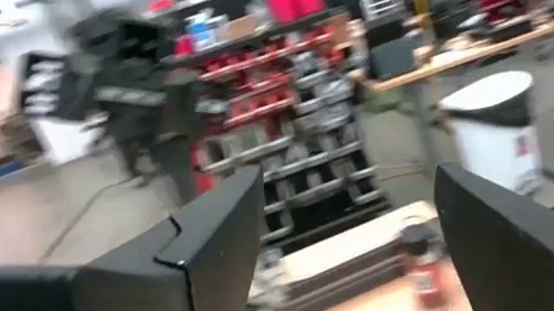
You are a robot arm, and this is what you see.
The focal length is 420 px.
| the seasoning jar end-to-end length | 0.11 m. |
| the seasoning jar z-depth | 0.56 m. |
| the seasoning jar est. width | 0.05 m. |
